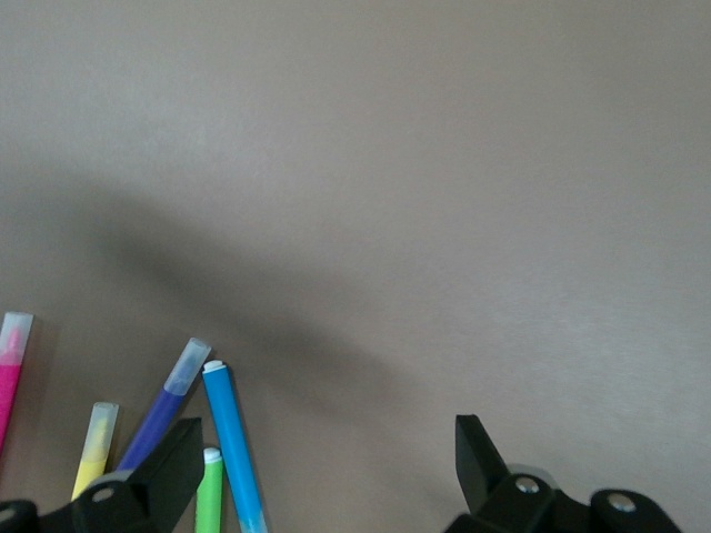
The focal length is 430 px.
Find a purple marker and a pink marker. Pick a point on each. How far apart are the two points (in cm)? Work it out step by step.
Purple marker: pixel (153, 426), depth ~ 27.0 cm
Pink marker: pixel (18, 322), depth ~ 29.5 cm
Difference across the image ~ 12.3 cm
Depth difference = 29.5 - 27.0 = 2.5 cm
Total distance = sqrt(difference across the image**2 + depth difference**2) = sqrt(12.3**2 + 2.5**2) = 12.6 cm
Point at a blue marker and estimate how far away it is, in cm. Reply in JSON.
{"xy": [220, 394], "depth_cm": 26.6}
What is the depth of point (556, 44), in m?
0.27
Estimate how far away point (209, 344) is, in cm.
28.0
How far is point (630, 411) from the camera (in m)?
0.25
